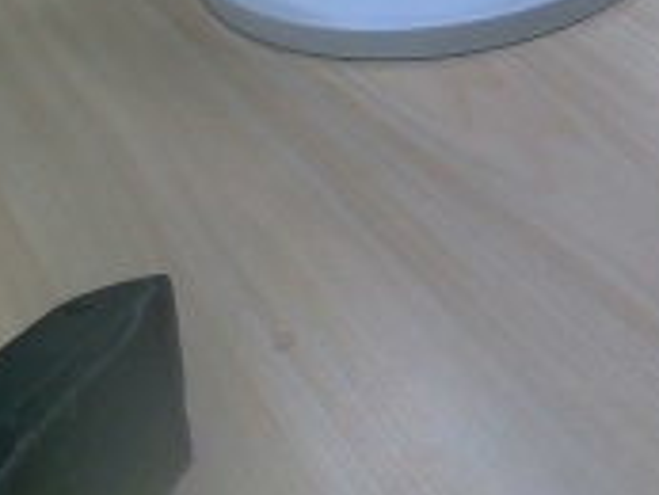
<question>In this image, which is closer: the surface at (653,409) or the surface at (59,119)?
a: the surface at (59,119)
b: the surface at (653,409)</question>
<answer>b</answer>
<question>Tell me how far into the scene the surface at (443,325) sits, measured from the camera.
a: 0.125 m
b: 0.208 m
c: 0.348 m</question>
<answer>b</answer>
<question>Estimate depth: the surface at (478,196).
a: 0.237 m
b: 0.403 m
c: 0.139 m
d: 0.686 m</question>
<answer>a</answer>
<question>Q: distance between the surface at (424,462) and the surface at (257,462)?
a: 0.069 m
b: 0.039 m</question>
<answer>b</answer>
